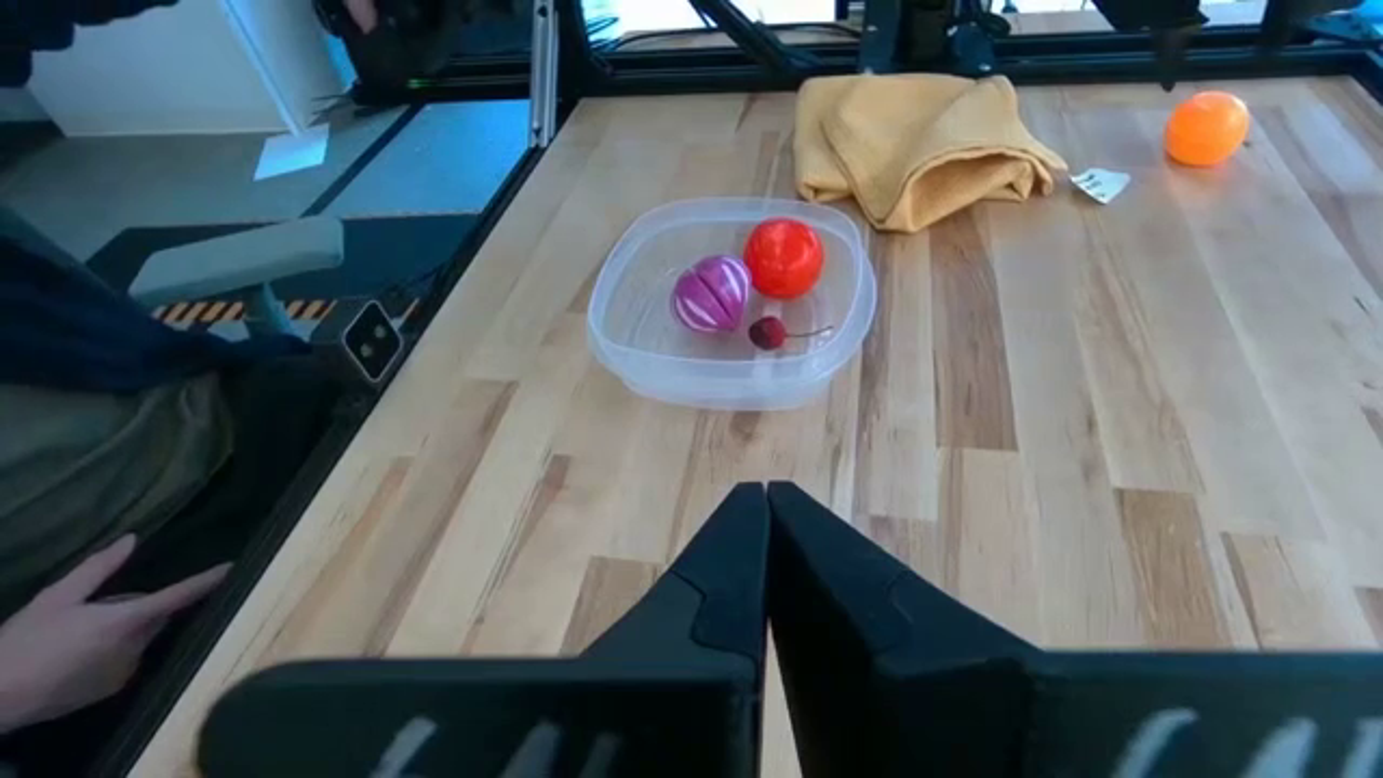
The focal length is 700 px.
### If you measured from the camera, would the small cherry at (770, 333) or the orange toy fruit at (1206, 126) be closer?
The closer one is the small cherry.

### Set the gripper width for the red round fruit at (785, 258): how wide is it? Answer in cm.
Maybe 5.2 cm.

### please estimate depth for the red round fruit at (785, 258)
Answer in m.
I'd estimate 0.458 m.

